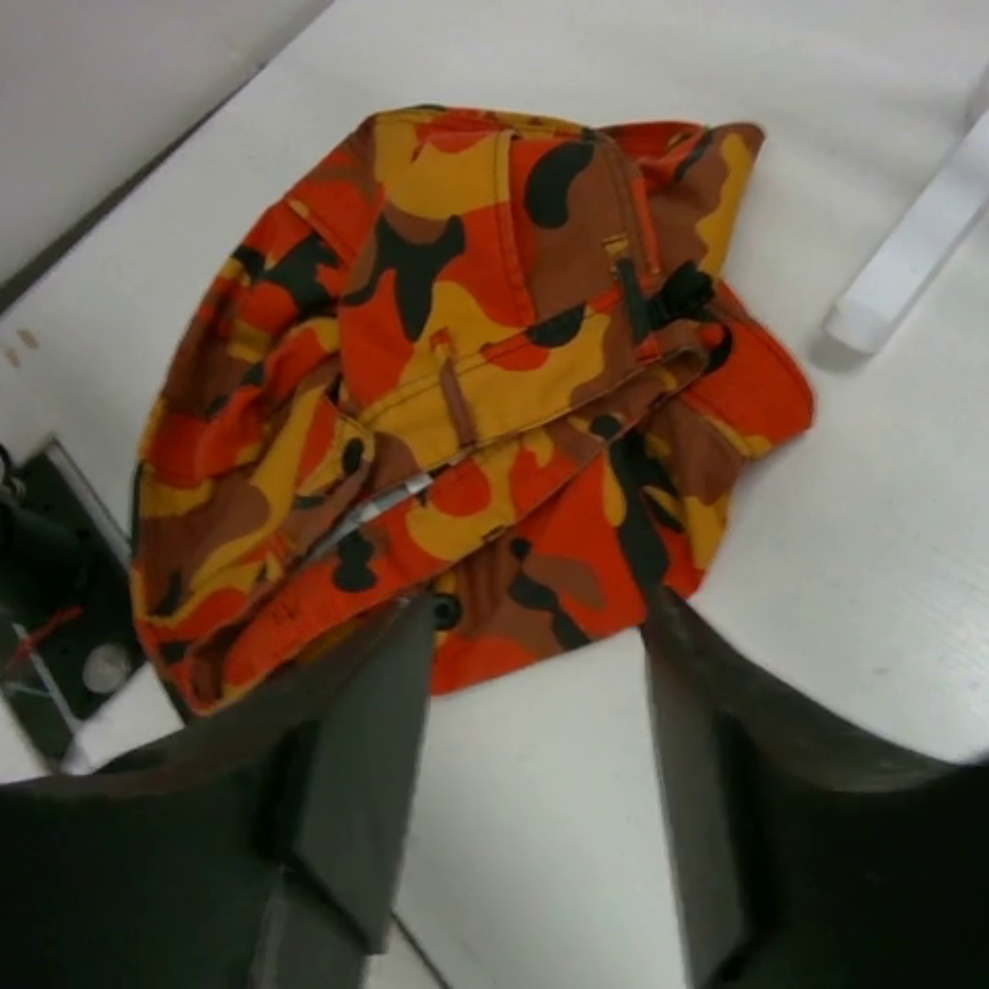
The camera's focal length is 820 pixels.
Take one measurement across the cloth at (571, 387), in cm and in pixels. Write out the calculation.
Real size ≈ 36.6 cm
Endpoints: (150, 421), (799, 370)
Size in the image = √((799 − 150)² + (421 − 370)²) = 651 px
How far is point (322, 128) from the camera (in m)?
0.612
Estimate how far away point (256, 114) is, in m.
0.642
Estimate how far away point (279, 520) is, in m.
0.431
